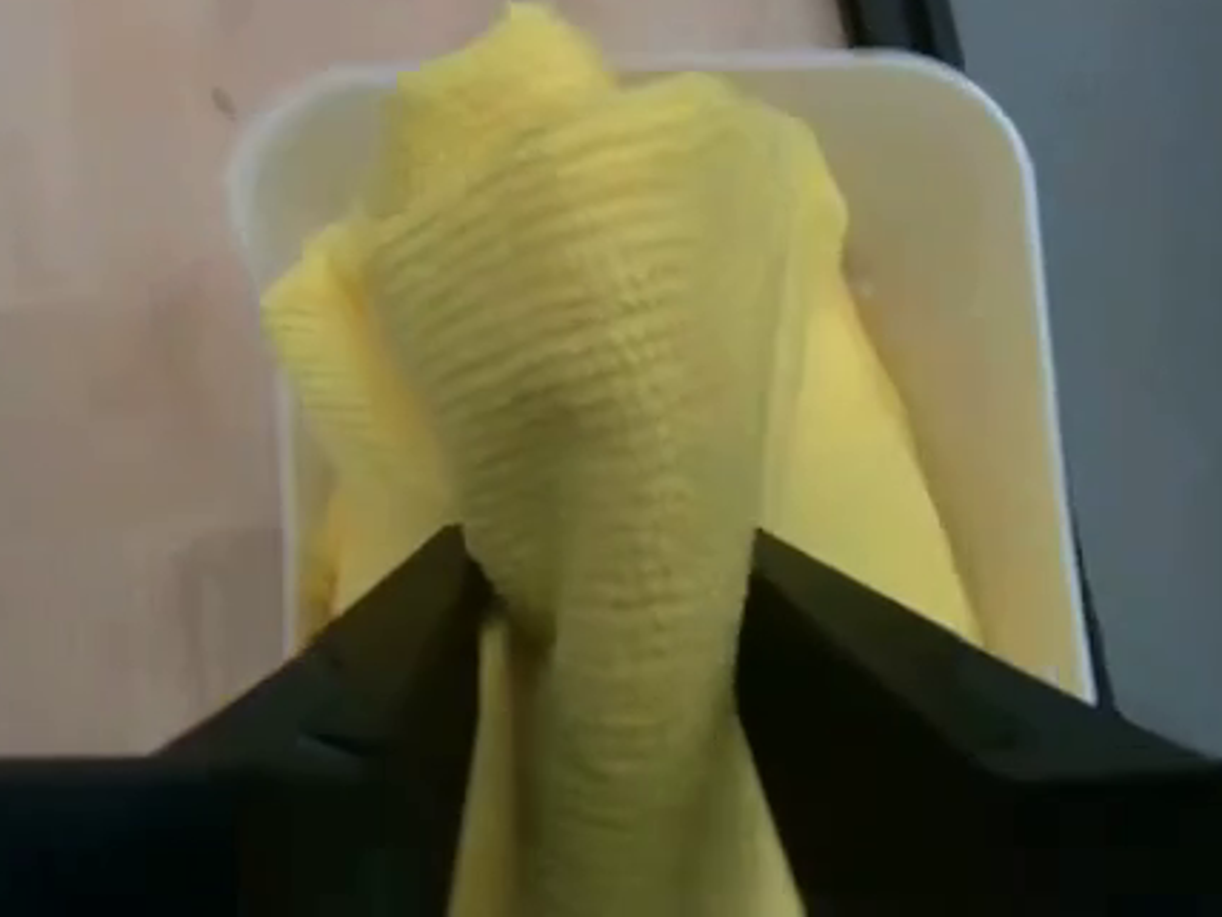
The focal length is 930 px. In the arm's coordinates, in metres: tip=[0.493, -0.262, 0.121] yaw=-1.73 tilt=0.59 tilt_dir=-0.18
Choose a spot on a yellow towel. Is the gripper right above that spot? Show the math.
Yellow towel: pixel (598, 561)
Where the gripper would land: (605, 565)
Error right in the picture ~ -0.003 m
Error up in the picture ~ 0.000 m
Picture right, in the arm's axes = (cos(yaw), sin(yaw)) = (cos(-1.73), sin(-1.73)) = (-0.159, -0.987)
Picture up, in the arm's axes = (-sin(yaw), cos(yaw)) = (0.987, -0.159)
Move = error right * picture right + error up * picture up = -0.003 * (-0.159, -0.987) + 0.000 * (0.987, -0.159) = (0.000, 0.003) m
New position = tip + move = (0.493, -0.262) + (0.000, 0.003) = (0.493, -0.259) m
Length of the move = sqrt(0.000**2 + 0.003**2) = 0.003 m
Lined up (within 0.02 m)? 0.003 < 0.02, so yes
